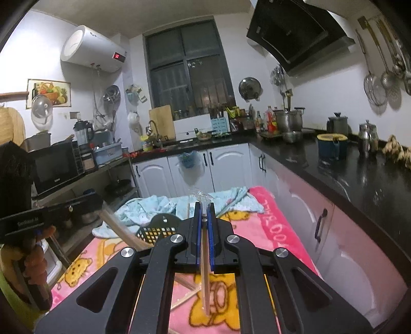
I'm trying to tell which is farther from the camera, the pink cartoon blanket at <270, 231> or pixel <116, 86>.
Pixel <116, 86>.
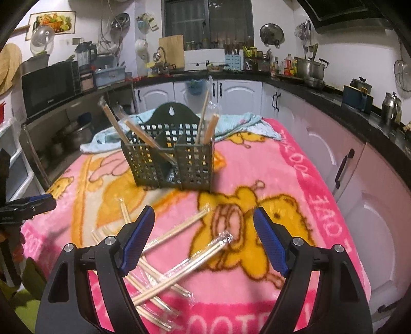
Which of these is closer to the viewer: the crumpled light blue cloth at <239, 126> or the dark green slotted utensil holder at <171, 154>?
The dark green slotted utensil holder.
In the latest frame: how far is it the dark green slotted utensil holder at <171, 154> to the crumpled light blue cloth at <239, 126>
0.35 m.
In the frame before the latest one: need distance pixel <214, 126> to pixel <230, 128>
0.20 m.
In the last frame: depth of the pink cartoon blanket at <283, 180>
0.33 m.
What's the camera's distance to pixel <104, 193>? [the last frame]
0.32 m.
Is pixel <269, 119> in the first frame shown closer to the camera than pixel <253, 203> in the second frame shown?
No.
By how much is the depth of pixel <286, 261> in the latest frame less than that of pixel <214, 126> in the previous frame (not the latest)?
1.91 m.
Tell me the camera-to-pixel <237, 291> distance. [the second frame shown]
0.16 m.
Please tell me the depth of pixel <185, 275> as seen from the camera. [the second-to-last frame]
0.35 m.
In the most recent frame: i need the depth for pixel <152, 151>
0.28 m.
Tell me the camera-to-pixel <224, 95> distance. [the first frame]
1.96 m.
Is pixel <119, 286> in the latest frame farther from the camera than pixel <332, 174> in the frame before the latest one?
No.
